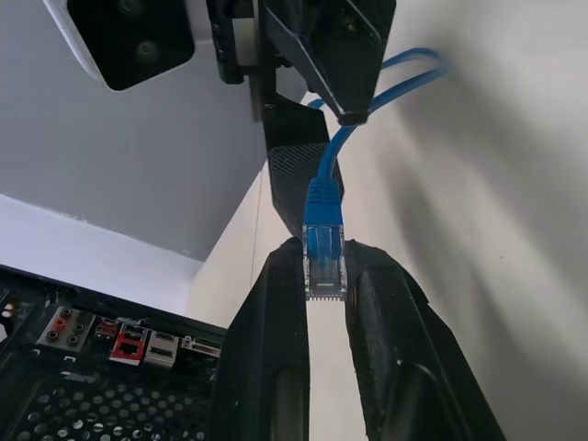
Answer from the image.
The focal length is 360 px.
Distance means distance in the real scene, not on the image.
Question: Measure point (562, 369) to point (285, 31), straight line. No need to be exact. Tell me briefly.
Answer: approx 5 in

Question: How far back from the lens is point (105, 29)? No need to be exact. Answer in a sentence.
Answer: It's roughly 5 in from the lens.

Question: How far from the camera would you say point (285, 31) is? No need to be exact. Tell me briefly.
Answer: Looks like 3 in.

Question: Which is at a greater distance from the camera, point (563, 318) or point (360, 377)? Answer in a sentence.
Answer: It would be point (563, 318).

Question: Between point (229, 352) and point (159, 332), how much farther out is the latter? No need to be exact. Tell me briefly.
Answer: About 8 in further away.

Question: how about point (562, 369), is it farther than 10 in from the camera
Answer: no

Question: How much distance lies between point (360, 377) and point (563, 318), point to point? No need to be exact. Answer in a sentence.
Answer: It comes to 4 in.

